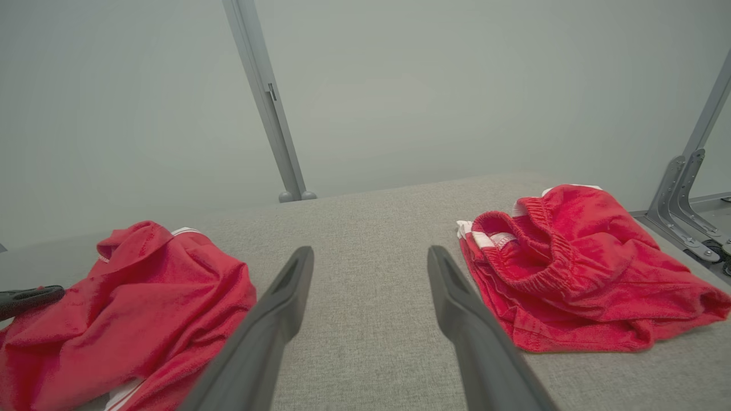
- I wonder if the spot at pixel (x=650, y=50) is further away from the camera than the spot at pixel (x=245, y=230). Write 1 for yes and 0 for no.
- 1
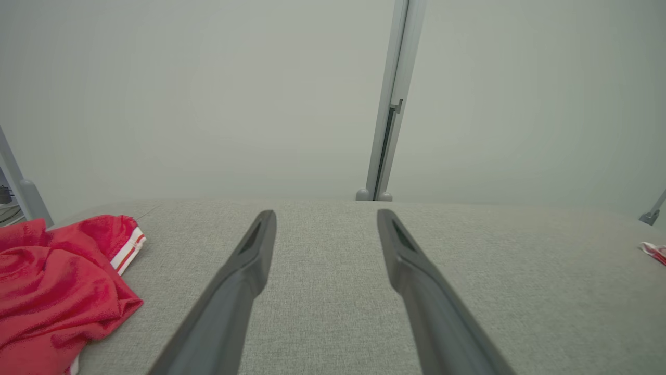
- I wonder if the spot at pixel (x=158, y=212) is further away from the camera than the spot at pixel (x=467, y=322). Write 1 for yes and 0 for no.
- 1
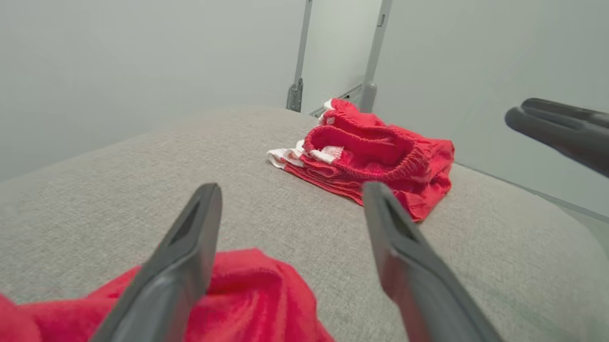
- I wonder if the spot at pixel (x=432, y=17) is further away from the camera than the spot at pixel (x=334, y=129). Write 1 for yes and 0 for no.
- 1
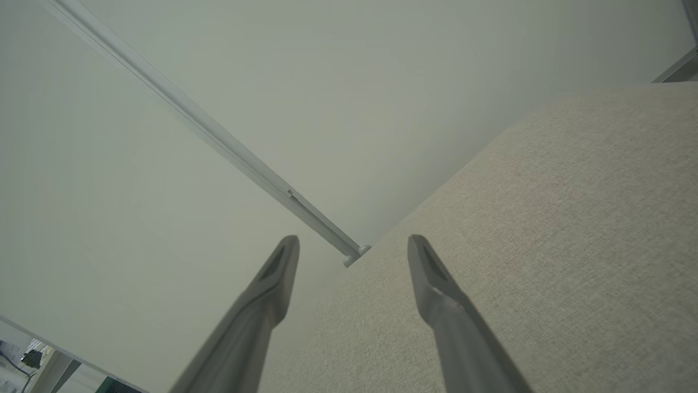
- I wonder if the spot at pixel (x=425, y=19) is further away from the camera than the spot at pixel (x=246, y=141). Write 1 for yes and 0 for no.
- 0
